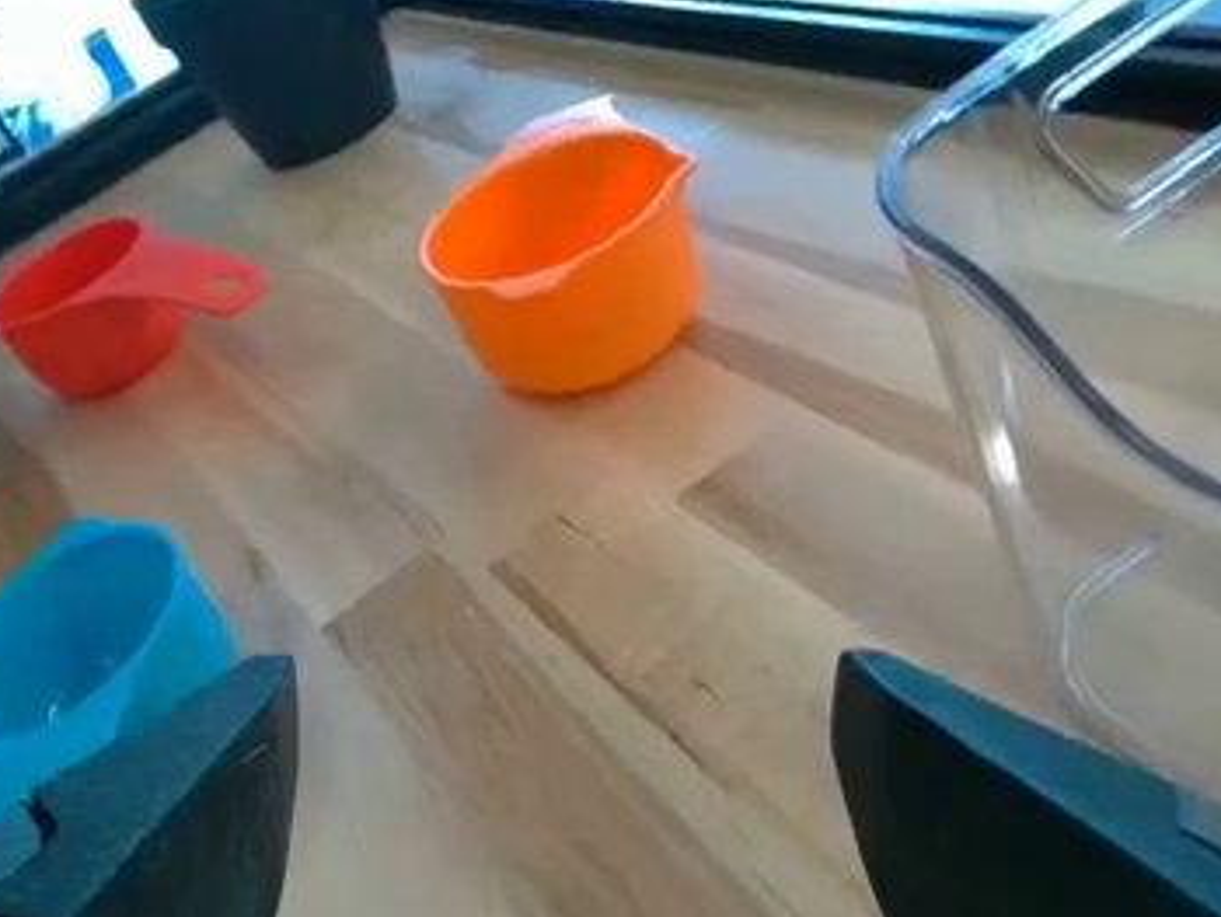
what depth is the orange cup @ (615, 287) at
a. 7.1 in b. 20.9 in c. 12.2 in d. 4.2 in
c

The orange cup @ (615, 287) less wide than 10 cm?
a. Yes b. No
a

